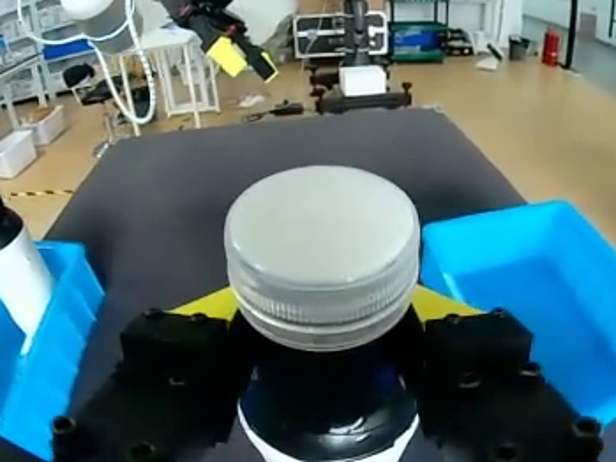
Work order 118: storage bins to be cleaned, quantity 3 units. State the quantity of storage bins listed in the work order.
The work order lists 3 units.
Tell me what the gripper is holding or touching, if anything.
The gripper is holding a dark and white bottle with a translucent whitish screw cap.
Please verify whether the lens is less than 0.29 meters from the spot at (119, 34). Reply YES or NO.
NO
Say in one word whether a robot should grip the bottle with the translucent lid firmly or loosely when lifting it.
Firmly
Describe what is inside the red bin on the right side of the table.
The bin on the right is blue, not red, and it looks empty.
